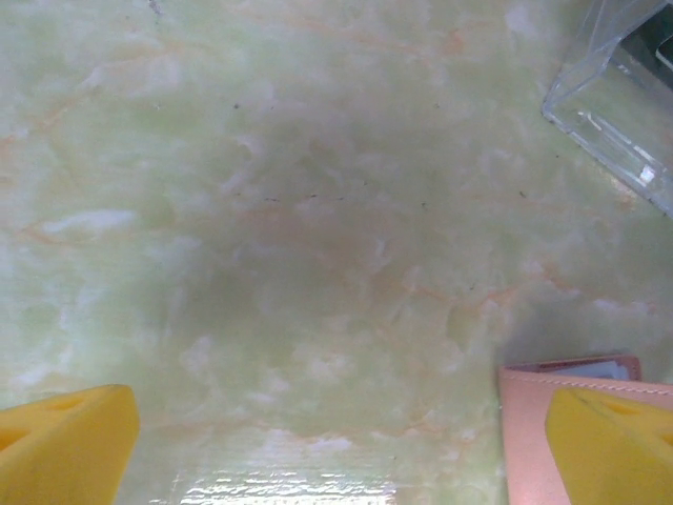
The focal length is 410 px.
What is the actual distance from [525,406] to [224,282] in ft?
0.441

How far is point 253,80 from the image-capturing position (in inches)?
6.66

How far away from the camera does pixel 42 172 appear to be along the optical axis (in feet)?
0.479

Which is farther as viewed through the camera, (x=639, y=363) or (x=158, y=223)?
(x=639, y=363)

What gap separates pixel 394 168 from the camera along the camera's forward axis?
18.3cm

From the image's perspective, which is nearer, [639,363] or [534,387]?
[534,387]

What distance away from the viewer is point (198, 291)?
6.17 inches

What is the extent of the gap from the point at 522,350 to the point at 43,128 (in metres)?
0.217

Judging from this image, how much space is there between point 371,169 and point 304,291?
6.0cm

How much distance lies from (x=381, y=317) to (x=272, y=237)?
0.185 ft

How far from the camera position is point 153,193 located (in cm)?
15.5

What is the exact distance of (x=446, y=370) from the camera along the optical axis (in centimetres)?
18.1

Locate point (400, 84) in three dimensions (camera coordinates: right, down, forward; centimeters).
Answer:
(2.9, -7.6, 18.7)

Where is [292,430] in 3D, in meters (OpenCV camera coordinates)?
(-0.017, 0.070, 0.162)

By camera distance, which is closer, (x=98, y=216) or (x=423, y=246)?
(x=98, y=216)

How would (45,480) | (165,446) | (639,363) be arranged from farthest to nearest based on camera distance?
1. (639,363)
2. (165,446)
3. (45,480)

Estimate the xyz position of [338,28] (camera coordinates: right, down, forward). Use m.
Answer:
(0.001, -0.098, 0.181)

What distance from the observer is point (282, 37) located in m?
0.174

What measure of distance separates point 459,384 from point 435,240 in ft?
0.212

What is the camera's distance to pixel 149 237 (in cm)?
15.4

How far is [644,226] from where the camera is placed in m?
0.218

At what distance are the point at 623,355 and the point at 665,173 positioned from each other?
0.103 metres

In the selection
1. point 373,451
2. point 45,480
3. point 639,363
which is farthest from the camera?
point 639,363
